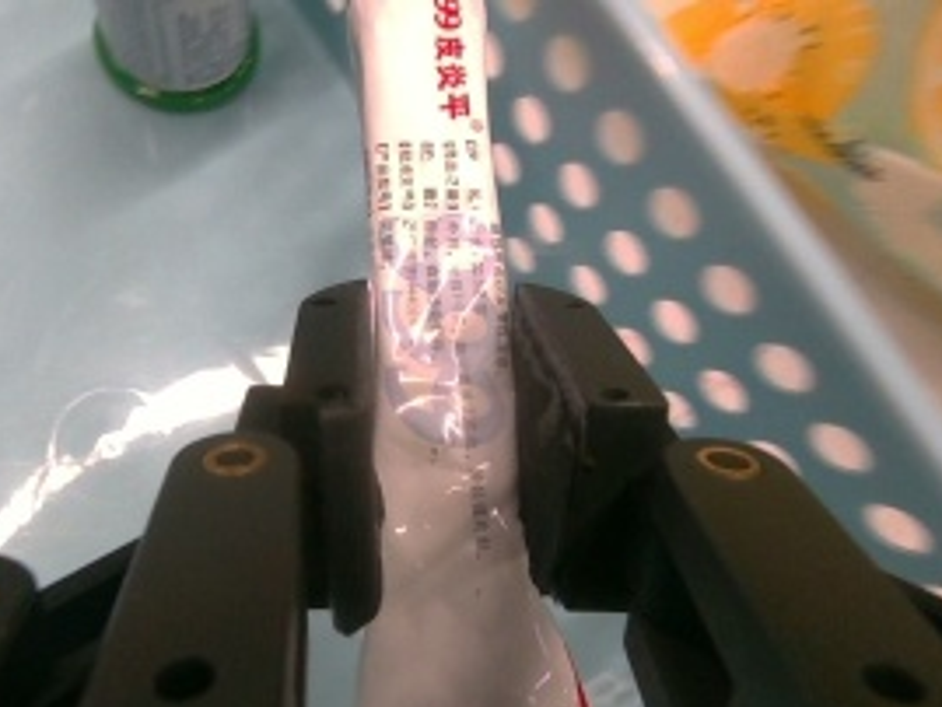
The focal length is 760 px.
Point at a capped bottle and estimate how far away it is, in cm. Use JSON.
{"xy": [176, 36], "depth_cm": 16.1}
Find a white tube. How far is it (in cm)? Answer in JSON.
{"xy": [432, 351], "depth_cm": 9.6}
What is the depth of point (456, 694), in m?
0.09
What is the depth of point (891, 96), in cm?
15.0
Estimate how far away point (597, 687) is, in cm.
17.4
